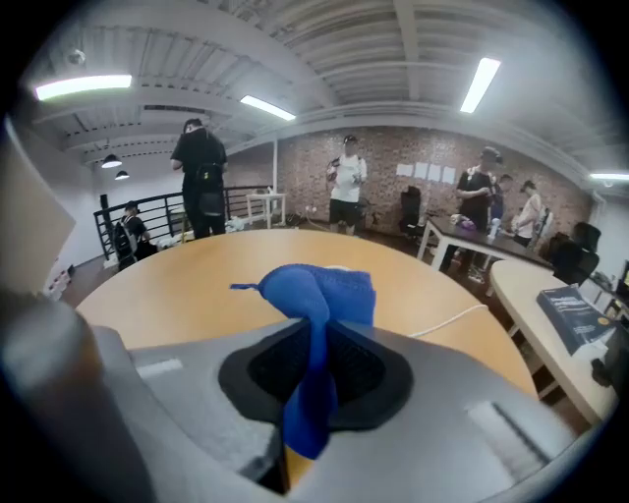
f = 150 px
Query: Taking 200cm as the threshold, is pixel 272,202 beyond it from the camera? Answer in JSON.
Result: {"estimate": true}
Query: Taking 100cm as the threshold, is pixel 370,232 beyond it from the camera? Answer in JSON.
Result: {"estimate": true}
Query: Taking 200cm as the threshold, is pixel 279,133 beyond it from the camera? Answer in JSON.
Result: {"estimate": true}
